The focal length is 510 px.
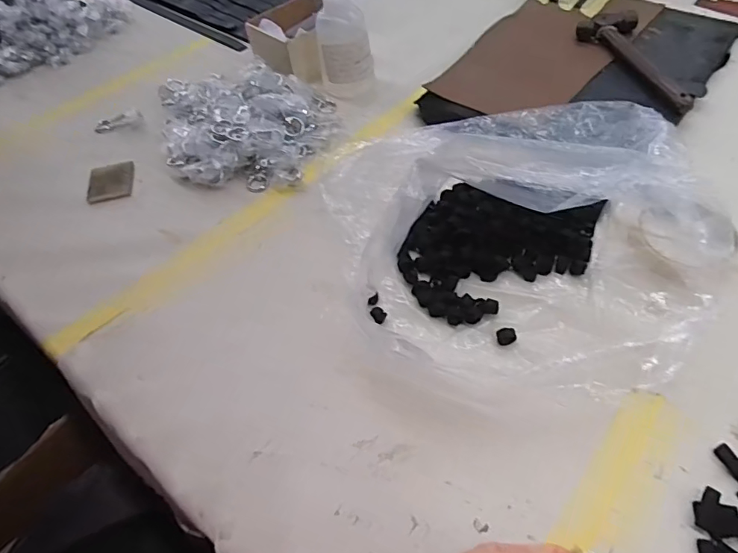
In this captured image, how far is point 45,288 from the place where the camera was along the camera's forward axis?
0.49 meters

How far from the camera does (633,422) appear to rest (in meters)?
0.34

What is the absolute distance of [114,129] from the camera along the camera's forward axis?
0.61 meters

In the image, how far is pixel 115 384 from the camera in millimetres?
410

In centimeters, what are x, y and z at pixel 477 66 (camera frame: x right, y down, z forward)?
(13.7, -26.0, 61.0)

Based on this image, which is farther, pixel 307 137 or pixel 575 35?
pixel 575 35

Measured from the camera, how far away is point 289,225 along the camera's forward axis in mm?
496

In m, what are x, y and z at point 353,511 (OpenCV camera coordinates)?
(-0.009, 0.154, 0.340)

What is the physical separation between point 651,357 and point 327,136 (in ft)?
1.30

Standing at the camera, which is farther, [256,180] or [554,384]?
[256,180]

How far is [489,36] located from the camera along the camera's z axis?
651 mm

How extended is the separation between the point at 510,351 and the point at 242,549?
228 millimetres

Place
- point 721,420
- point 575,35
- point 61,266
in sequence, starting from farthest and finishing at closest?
point 575,35, point 61,266, point 721,420

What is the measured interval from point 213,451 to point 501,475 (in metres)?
0.20

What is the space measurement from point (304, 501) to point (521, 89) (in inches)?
19.52

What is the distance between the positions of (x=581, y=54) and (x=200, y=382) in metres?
0.56

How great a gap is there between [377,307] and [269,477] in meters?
0.15

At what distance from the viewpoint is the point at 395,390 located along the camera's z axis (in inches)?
14.88

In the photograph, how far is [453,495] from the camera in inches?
13.24

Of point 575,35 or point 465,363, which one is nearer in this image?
point 465,363

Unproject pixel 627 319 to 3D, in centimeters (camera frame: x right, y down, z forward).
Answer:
(20.1, 3.3, 37.5)

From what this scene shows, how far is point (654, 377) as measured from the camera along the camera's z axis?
354 mm

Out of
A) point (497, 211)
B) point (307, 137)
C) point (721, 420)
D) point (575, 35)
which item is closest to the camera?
point (721, 420)
